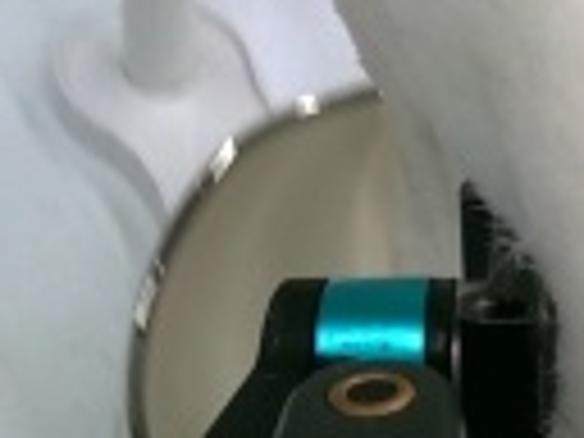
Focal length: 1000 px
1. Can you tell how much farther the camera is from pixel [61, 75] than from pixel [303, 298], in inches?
8.9 inches
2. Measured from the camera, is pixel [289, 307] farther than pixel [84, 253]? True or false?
false
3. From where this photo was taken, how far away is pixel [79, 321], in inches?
11.5 inches
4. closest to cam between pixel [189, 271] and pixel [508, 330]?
pixel [508, 330]
